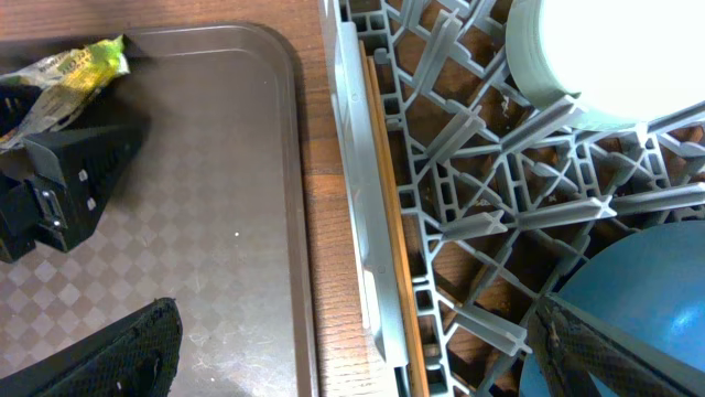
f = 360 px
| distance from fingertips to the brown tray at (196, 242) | 191 mm |
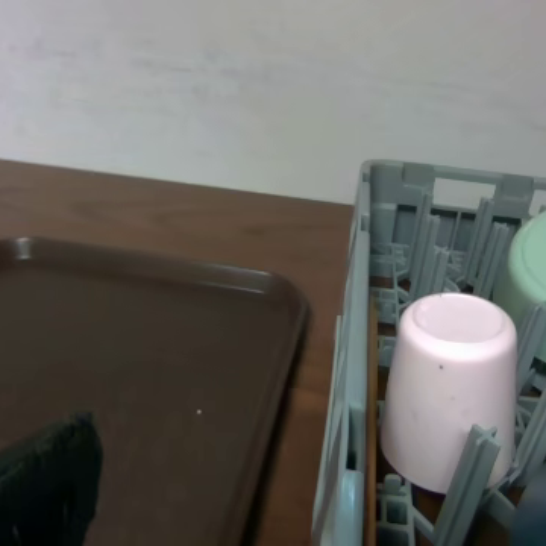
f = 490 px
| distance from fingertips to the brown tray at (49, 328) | 344 mm |
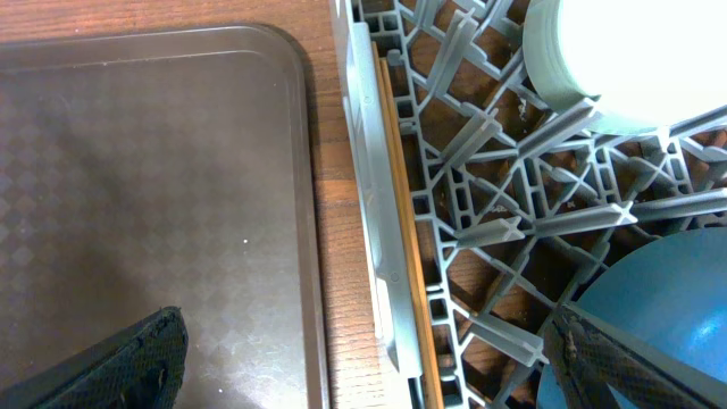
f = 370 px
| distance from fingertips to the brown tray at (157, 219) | 216 mm |
